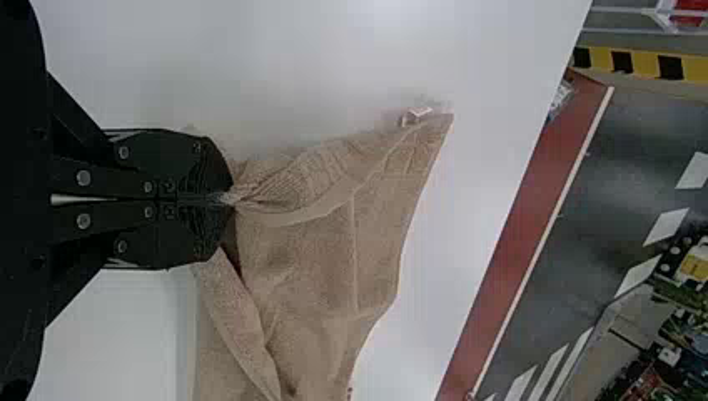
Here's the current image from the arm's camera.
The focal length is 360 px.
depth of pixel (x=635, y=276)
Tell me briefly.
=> The range from the camera to pixel (x=635, y=276) is 6058 mm.
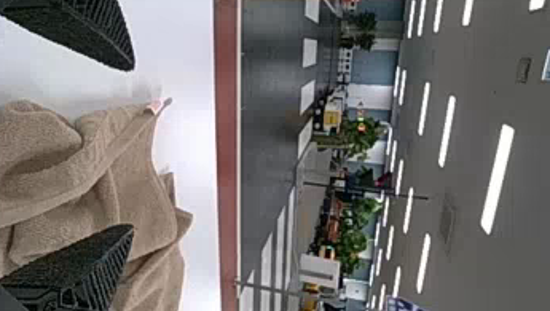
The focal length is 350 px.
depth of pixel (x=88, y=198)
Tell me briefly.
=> The range from the camera to pixel (x=88, y=198) is 331 mm.
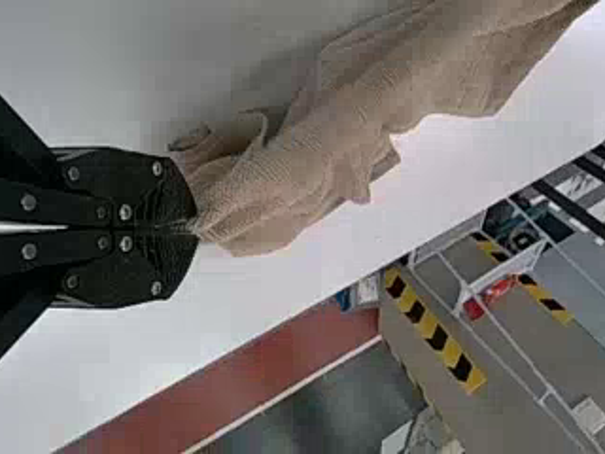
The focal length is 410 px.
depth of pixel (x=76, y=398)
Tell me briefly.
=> The range from the camera to pixel (x=76, y=398) is 470 mm.
